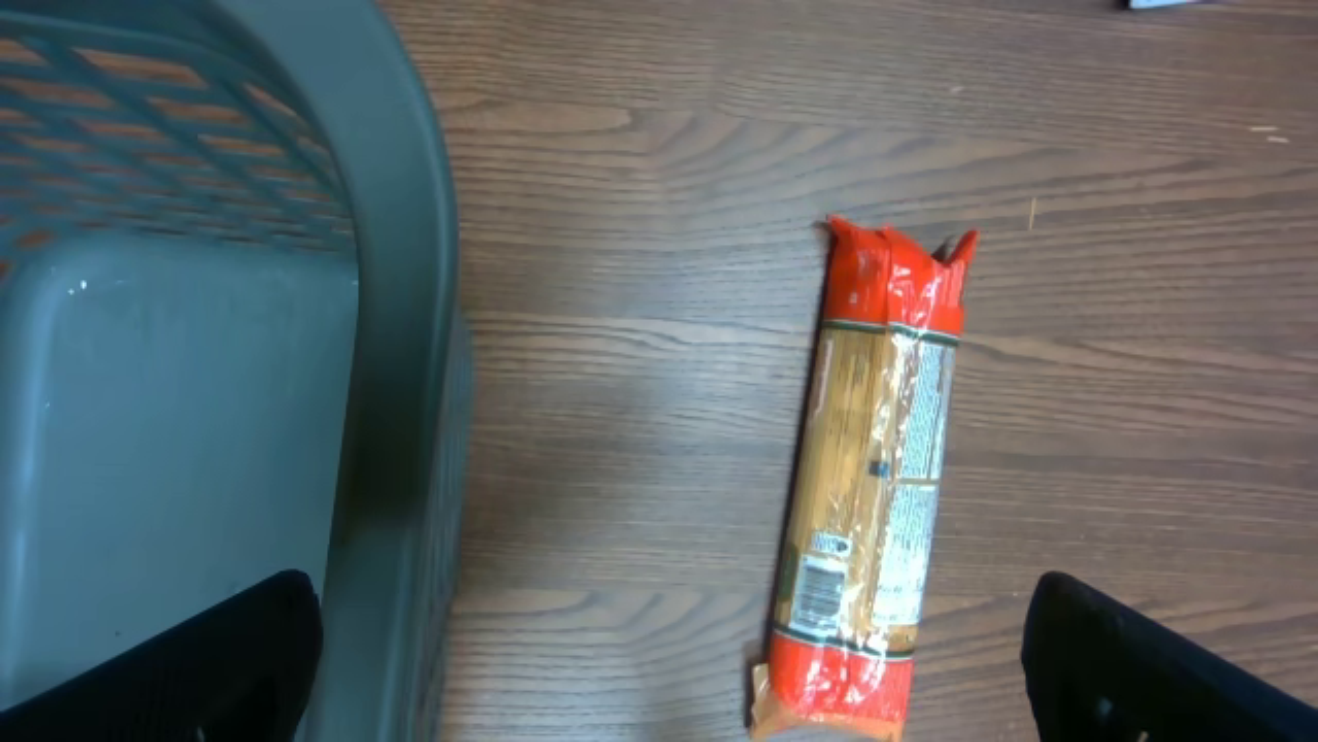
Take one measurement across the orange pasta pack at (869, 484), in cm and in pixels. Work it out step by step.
Actual span ≈ 8.2 cm
Edges: (791, 473), (938, 495)
Span in pixels = √((938 - 791)² + (495 - 473)²) = 149 px
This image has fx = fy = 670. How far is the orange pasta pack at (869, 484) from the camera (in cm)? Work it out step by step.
Depth = focal length · actual span / span in pixels = 670 · 8.2 / 149 = 36.9 cm
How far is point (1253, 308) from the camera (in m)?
0.429
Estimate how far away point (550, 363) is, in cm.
39.2
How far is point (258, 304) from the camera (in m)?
0.361
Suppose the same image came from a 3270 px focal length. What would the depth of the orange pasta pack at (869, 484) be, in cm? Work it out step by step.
Depth = focal length · actual span / span in pixels = 3270 · 8.2 / 149 = 180.0 cm
